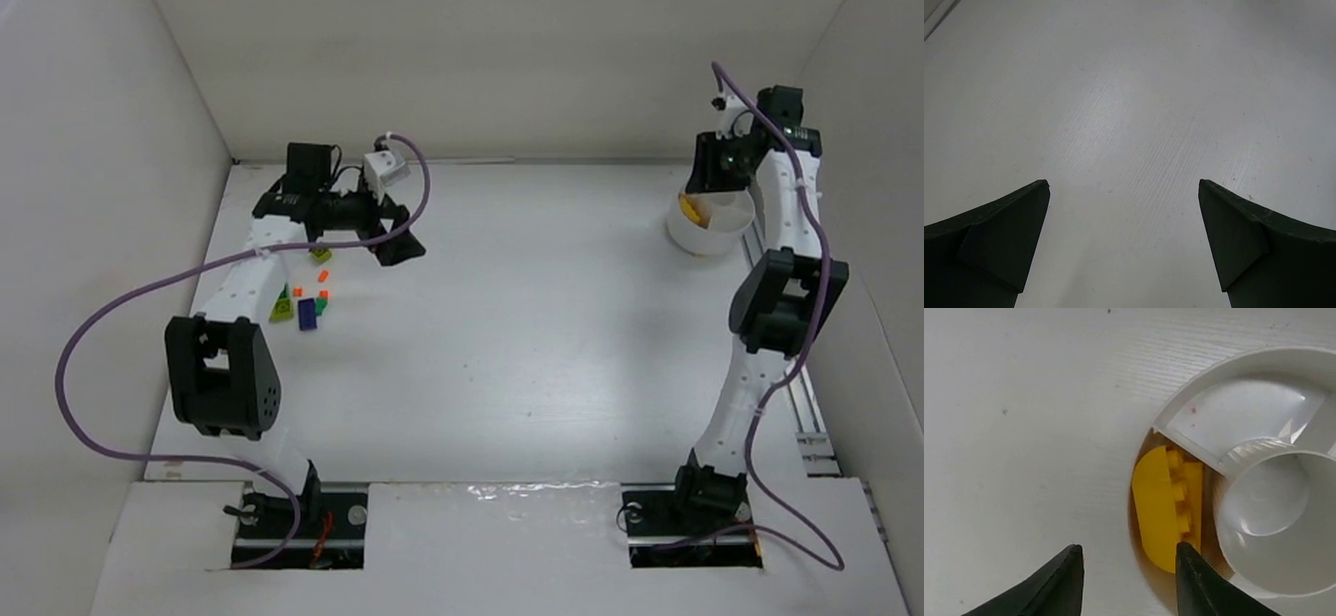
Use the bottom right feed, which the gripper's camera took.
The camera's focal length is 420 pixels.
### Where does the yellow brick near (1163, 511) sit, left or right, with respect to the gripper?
right

